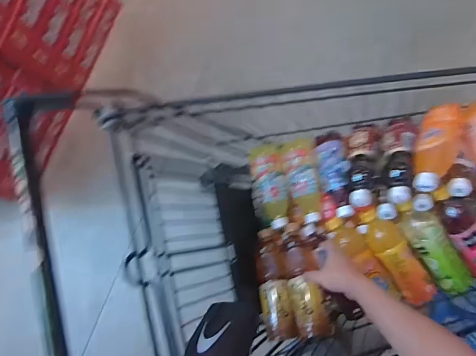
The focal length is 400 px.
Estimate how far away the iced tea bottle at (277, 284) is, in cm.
77.2
